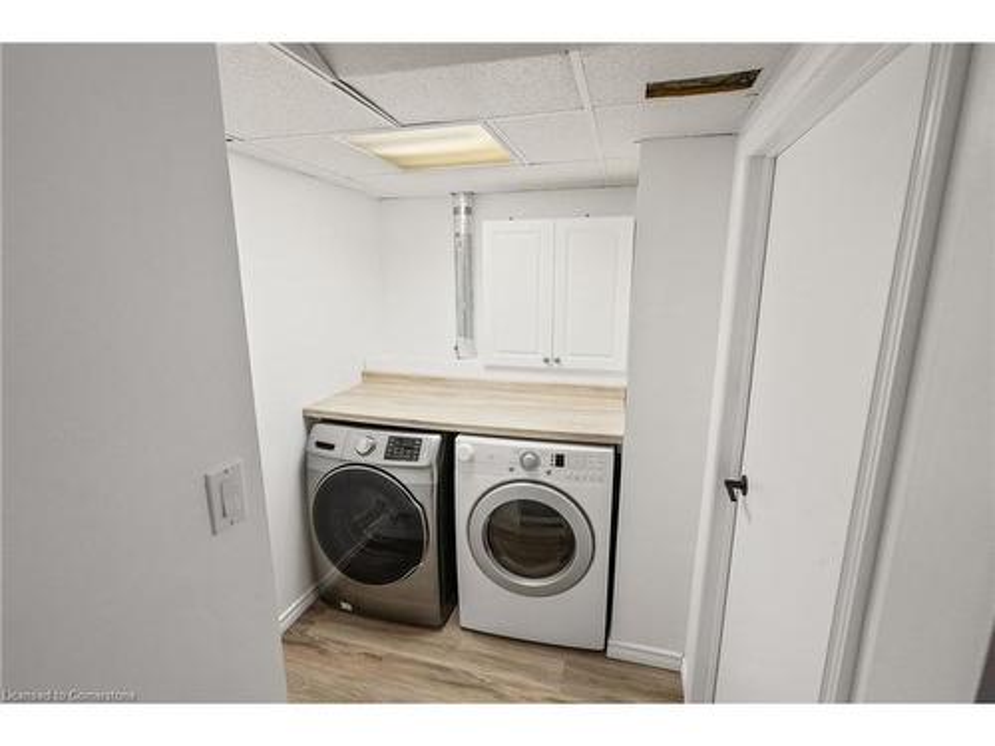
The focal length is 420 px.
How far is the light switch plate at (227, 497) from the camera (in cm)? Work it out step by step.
Opposite edges: (222, 465), (230, 527)
Physical size ≈ 10.4 cm
Size in pixels = sqrt((230 - 222)^2 + (527 - 465)^2) = 63 px
Distance from the camera = focal length * physical size / size in pixels = 420 * 10.4 / 63 = 69.3 cm
